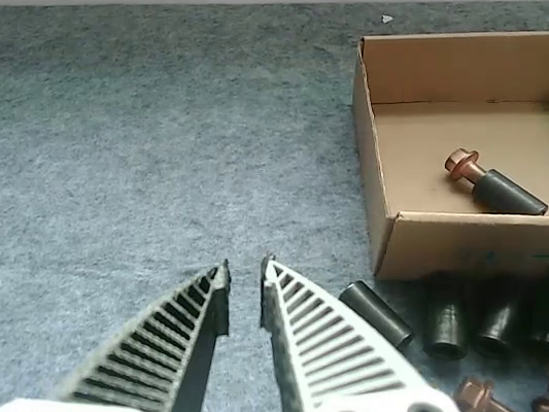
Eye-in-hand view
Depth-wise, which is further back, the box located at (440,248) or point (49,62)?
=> Point (49,62).
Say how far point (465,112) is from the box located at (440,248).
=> 146 millimetres.
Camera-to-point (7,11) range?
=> 448 millimetres.
